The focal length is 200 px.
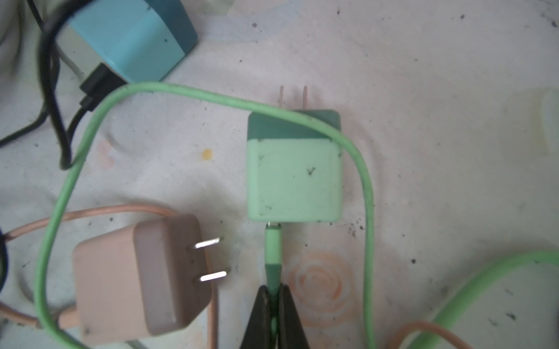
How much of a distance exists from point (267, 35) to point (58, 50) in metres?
0.127

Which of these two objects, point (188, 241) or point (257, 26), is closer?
point (188, 241)

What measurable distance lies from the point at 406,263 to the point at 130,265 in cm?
12.4

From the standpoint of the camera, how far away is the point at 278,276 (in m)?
0.085

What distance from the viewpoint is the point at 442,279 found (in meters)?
0.097

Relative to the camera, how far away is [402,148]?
4.17 inches

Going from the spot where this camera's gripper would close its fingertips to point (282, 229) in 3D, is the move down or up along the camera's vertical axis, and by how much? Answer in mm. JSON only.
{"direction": "up", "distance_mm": 28}

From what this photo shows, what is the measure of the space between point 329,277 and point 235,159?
76mm

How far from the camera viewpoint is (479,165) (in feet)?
0.340

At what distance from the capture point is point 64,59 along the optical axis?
0.119 metres

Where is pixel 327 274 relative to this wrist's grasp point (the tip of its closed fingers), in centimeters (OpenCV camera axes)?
(2.8, -0.8, 0.5)

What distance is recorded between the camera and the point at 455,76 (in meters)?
0.110

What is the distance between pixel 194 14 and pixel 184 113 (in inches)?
2.37

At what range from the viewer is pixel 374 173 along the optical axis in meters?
0.105

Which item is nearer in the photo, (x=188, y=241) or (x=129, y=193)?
(x=188, y=241)

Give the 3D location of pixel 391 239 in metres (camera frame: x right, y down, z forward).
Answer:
(0.061, 0.026, 0.101)

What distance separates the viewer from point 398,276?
9.8 cm

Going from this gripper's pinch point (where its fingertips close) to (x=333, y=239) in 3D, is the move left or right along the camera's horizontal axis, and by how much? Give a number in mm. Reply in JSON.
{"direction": "right", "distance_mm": 32}

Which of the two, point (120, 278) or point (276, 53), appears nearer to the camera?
point (120, 278)

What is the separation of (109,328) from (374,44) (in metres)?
0.180

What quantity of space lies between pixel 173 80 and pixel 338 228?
12.2cm

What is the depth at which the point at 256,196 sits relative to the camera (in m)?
0.080

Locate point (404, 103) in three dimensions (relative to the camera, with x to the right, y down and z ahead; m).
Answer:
(0.073, -0.042, 0.109)

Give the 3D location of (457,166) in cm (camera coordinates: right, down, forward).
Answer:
(9.8, -0.9, 10.4)

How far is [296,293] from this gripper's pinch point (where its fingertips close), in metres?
0.013
